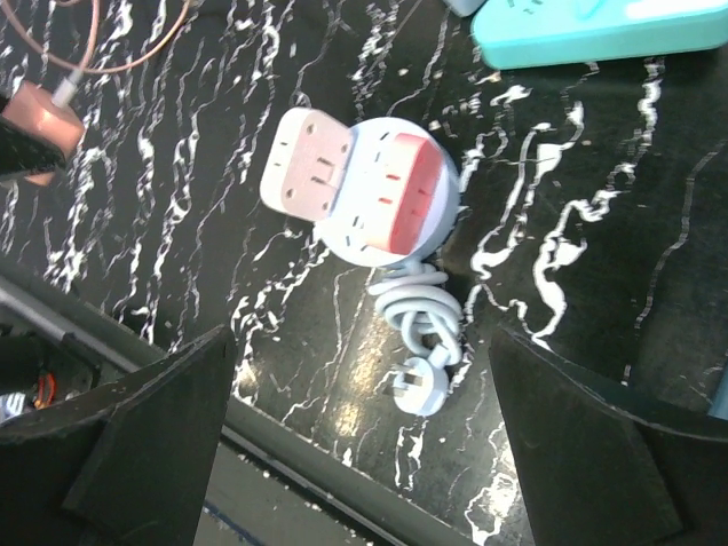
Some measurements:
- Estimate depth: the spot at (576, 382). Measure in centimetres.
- 9.2 centimetres
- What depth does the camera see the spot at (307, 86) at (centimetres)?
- 36.1 centimetres
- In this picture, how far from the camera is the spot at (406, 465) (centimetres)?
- 31.8 centimetres
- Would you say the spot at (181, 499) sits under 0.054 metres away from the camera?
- no
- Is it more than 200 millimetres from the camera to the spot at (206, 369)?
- no
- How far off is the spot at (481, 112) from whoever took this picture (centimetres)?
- 30.1 centimetres
